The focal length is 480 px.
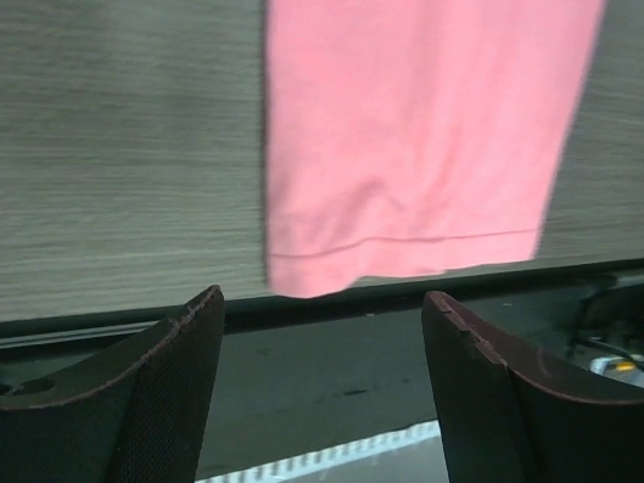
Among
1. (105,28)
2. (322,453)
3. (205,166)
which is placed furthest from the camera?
(322,453)

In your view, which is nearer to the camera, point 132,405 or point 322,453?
point 132,405

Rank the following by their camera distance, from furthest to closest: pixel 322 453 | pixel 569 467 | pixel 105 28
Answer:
pixel 322 453
pixel 105 28
pixel 569 467

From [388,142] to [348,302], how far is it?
0.319 ft

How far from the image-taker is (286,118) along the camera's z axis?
22.8 centimetres

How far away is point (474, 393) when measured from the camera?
3.92 inches

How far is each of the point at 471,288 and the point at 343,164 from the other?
146mm

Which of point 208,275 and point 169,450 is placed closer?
point 169,450

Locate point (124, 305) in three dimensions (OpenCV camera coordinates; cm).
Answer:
(-9.5, 3.1, 23.1)

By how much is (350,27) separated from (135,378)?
194 mm

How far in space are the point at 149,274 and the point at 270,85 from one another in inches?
4.16

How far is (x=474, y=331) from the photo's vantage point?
10.8 centimetres

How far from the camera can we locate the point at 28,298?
0.694 ft

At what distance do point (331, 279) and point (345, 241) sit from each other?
0.02 metres

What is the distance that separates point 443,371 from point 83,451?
8.8 cm

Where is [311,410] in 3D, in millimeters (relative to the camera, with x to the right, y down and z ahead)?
(-7, 109, 307)

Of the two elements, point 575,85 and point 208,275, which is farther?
point 575,85

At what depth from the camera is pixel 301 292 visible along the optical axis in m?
0.25

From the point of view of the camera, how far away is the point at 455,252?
30.7cm

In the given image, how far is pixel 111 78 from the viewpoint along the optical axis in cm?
19.2

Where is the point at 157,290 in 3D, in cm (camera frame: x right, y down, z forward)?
(-8.0, 2.4, 23.5)

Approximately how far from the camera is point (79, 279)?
0.22m

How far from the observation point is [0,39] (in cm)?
17.4
